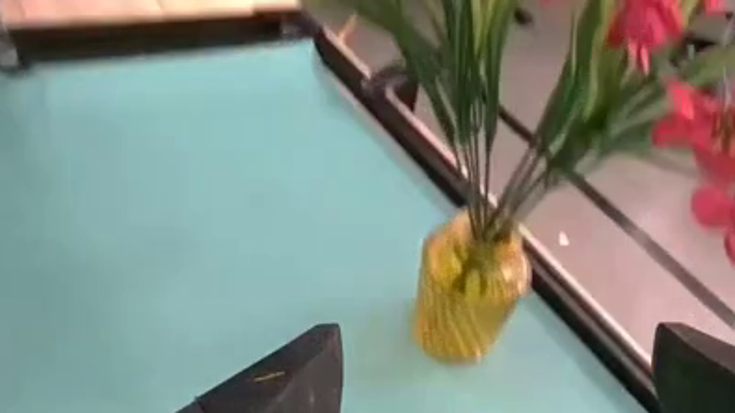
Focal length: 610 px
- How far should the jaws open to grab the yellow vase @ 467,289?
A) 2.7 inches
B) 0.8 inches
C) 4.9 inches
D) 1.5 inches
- A)
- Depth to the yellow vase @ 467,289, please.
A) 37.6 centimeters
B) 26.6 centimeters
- A)
